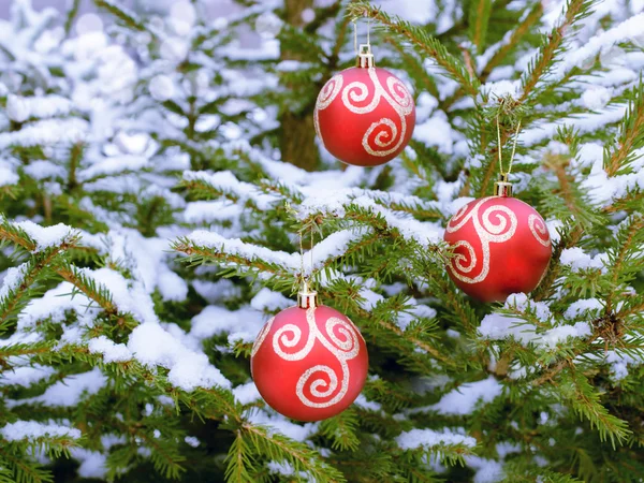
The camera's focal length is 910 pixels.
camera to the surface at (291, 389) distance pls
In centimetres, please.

I'd estimate 47.2 centimetres.

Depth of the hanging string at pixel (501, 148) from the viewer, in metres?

0.535 metres.

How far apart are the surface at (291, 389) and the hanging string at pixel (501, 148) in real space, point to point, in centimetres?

My estimate is 19.0 centimetres.

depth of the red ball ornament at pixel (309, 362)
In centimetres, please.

46.9 centimetres, roughly.

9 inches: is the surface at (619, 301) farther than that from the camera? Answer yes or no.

Yes.

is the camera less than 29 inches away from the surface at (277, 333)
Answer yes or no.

Yes.

